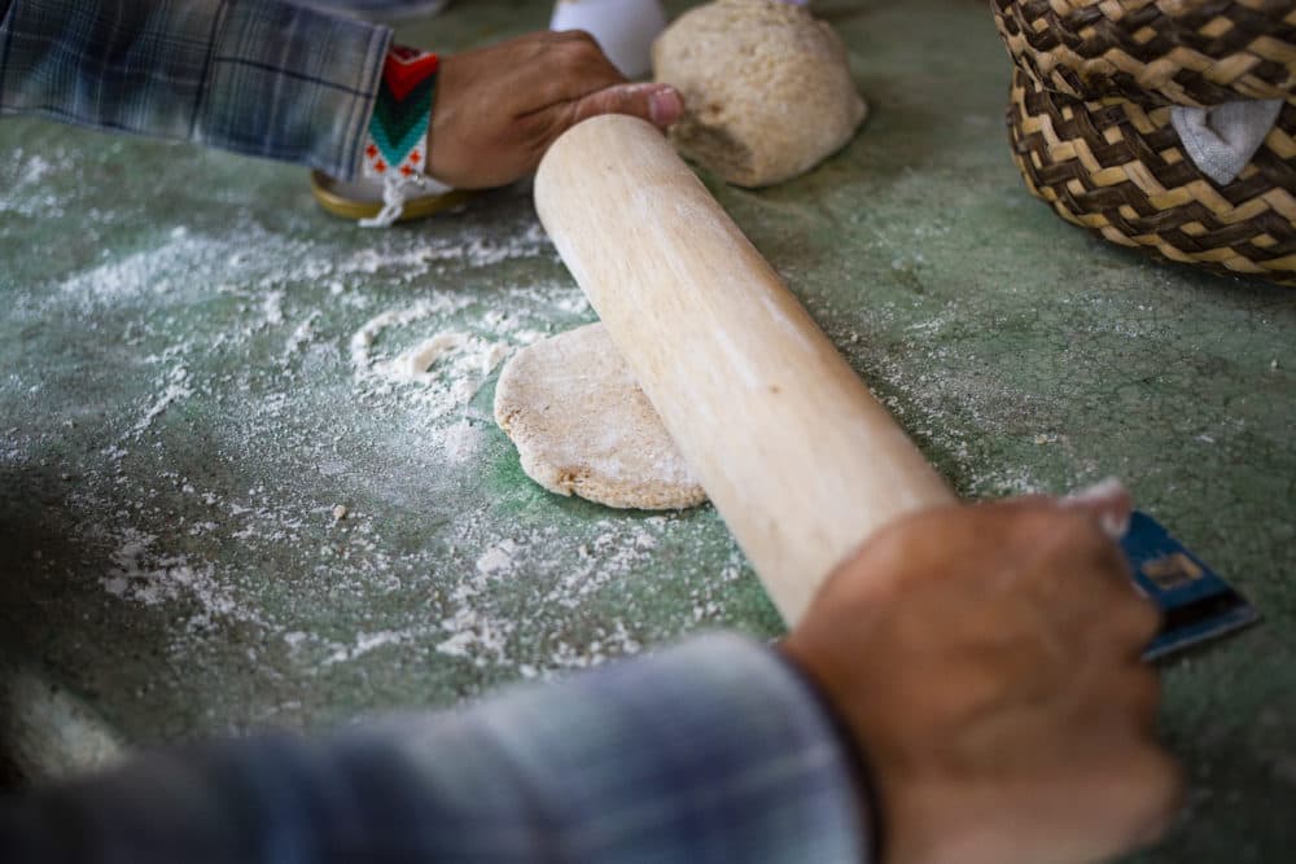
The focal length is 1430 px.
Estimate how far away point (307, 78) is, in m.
0.834
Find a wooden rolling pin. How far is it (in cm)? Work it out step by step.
Position in the image: (730, 360)
Opposite edges: (570, 131), (858, 543)
Size in pixels = sqrt((858 - 570)**2 + (543 - 131)**2) = 503 px
Physical size ~ 22.2 cm
Distance from the camera = focal length * physical size / size in pixels = 1430 * 22.2 / 503 = 63.1 cm
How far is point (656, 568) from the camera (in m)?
0.644
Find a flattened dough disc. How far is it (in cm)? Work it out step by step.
Position in the image: (591, 425)
Opposite edges: (513, 355), (692, 505)
Size in pixels = sqrt((692 - 513)**2 + (505 - 355)**2) = 234 px
Physical size ~ 11.4 cm
Distance from the camera = focal length * physical size / size in pixels = 1430 * 11.4 / 234 = 69.7 cm
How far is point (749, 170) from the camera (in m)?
0.881
